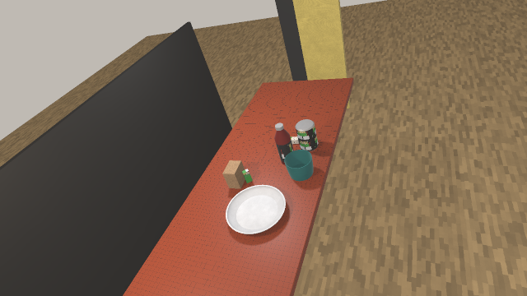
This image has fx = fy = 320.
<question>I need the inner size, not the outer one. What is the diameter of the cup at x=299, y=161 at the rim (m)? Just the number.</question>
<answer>0.10</answer>
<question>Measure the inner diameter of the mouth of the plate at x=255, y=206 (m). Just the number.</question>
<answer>0.20</answer>
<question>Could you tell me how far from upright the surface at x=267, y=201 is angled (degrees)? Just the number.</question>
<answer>89</answer>
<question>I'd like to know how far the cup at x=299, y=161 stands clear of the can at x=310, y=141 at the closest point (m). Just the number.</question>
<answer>0.06</answer>
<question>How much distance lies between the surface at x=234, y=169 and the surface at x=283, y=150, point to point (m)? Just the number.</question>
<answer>0.20</answer>
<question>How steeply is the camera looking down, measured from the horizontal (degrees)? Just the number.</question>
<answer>37</answer>
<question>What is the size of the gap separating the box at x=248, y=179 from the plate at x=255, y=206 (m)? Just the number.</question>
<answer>0.05</answer>
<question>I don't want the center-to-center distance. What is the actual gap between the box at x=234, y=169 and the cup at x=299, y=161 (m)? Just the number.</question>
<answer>0.17</answer>
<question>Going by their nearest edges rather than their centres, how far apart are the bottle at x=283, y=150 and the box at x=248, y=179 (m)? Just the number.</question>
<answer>0.13</answer>
